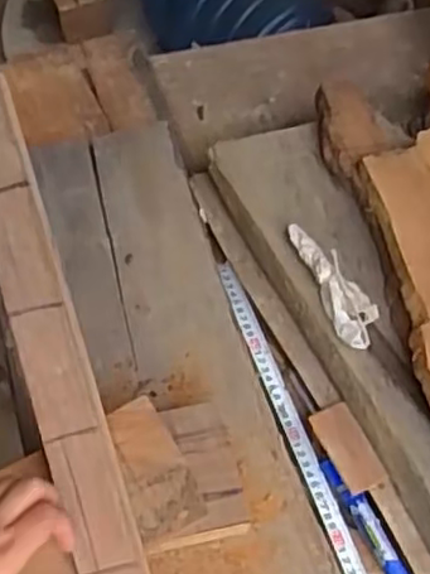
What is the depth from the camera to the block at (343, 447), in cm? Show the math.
Opposite edges: (324, 408), (373, 490)
True size across the line of sight ≈ 8.6 cm
Apparent size = √((373 − 324)² + (490 − 408)²) = 96 px
Focal length ≈ 770 px
Distance = focal length × true size ÷ apparent size = 770 × 8.6 ÷ 96 = 69.0 cm
